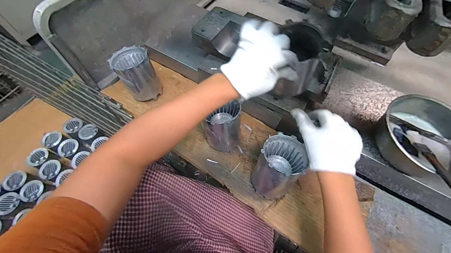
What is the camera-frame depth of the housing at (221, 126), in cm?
48.0
